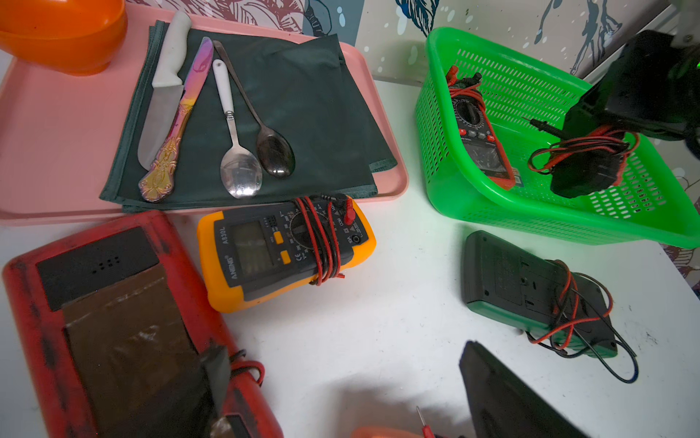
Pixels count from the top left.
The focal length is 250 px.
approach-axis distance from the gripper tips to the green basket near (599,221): 149 mm.
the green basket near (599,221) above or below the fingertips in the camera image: Above.
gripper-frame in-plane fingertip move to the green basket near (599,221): Right: 249 mm / down: 27 mm.
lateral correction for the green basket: Right.
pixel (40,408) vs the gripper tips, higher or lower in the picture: Lower.
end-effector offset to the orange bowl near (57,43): Left: 238 mm / up: 115 mm / forward: 177 mm.
